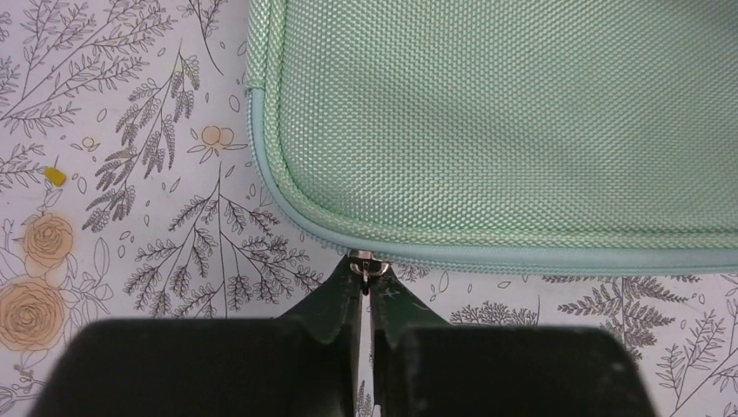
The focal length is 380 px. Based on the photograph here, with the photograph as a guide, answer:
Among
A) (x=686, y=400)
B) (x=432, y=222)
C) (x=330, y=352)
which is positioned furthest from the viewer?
(x=686, y=400)

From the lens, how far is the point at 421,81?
0.449 ft

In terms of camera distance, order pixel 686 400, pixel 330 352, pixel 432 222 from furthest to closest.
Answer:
1. pixel 686 400
2. pixel 432 222
3. pixel 330 352

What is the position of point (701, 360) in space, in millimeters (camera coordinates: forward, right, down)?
(196, 175, 78)

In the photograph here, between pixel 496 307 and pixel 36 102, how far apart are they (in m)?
0.273

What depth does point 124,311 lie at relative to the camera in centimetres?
19.8

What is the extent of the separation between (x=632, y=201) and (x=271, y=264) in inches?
6.46

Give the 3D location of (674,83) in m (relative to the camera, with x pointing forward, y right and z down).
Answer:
(0.145, 0.119, -0.050)

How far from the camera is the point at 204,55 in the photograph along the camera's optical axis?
0.204 metres

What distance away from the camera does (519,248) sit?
0.127 m

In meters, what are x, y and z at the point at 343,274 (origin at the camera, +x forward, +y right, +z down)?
(0.115, -0.008, 0.019)

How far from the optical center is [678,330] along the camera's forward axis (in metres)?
0.197

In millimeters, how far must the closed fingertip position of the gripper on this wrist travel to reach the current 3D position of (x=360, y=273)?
32

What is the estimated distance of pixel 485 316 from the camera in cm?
19.8

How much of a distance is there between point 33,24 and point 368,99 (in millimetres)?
207

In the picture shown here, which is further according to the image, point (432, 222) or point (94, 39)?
point (94, 39)

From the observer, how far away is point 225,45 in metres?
0.204

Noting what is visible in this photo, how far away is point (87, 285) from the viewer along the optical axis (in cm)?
19.9

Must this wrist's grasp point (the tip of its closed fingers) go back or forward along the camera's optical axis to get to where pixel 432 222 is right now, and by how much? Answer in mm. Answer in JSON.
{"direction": "back", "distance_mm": 22}

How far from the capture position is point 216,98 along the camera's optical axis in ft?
0.664

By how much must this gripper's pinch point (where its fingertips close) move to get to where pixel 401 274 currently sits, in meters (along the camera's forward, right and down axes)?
(0.049, 0.018, 0.014)

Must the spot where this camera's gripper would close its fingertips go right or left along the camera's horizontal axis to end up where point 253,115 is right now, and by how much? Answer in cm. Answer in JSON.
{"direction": "left", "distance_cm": 4.1}

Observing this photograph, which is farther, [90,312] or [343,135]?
[90,312]

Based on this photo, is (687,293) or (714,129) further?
(687,293)

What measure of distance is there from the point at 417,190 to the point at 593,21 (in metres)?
0.100

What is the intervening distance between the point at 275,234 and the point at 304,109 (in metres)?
0.085

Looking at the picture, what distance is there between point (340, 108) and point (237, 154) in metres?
0.091
